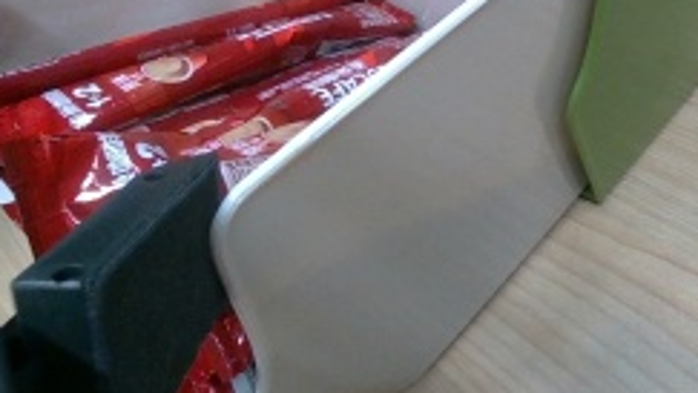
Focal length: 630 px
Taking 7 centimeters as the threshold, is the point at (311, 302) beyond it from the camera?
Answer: Yes
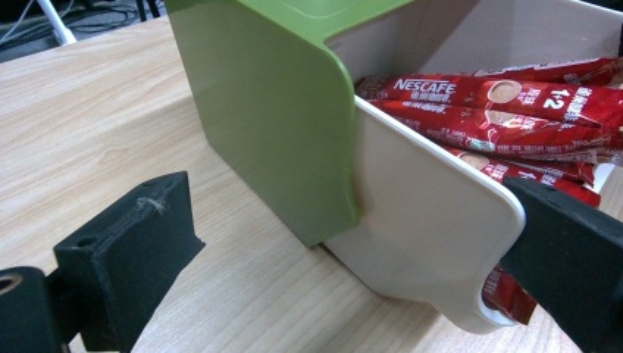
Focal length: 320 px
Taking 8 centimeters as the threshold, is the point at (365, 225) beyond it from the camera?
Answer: Yes
